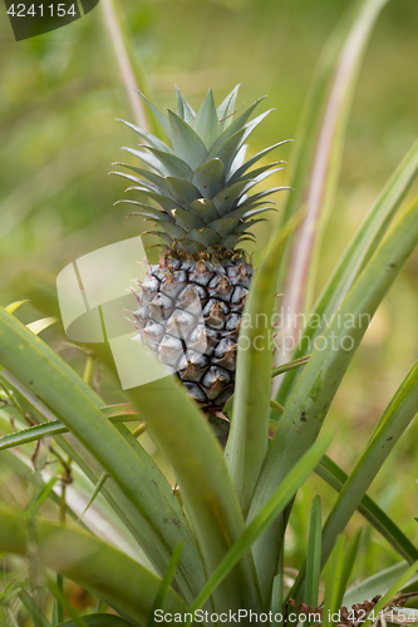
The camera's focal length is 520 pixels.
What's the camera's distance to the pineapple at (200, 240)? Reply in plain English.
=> Close to 42.2 centimeters.
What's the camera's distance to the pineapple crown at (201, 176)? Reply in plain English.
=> Close to 41.5 centimeters.
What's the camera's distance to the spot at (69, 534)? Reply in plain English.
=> Close to 26.4 centimeters.
